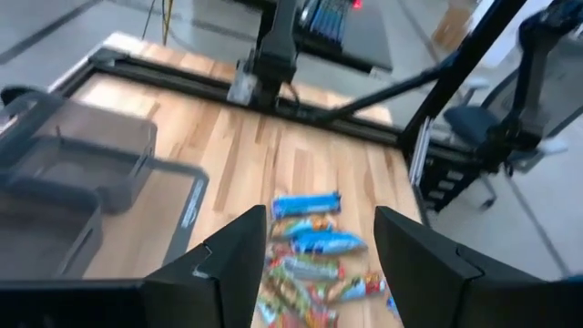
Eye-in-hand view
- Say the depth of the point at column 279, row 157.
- about 0.61 metres
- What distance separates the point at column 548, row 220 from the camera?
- about 2.15 metres
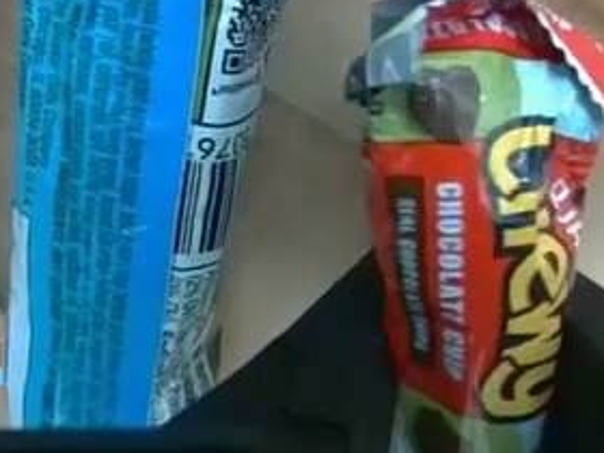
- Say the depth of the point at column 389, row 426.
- about 0.08 metres
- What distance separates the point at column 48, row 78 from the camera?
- about 0.08 metres
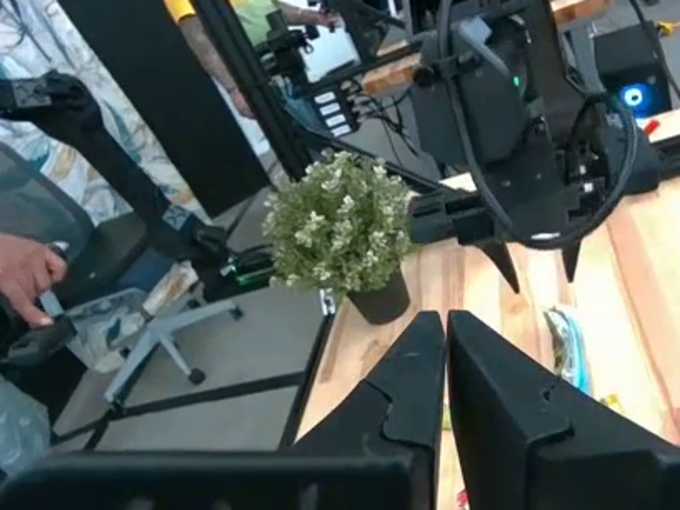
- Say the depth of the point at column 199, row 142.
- about 3.49 metres
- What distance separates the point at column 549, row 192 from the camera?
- about 0.32 metres
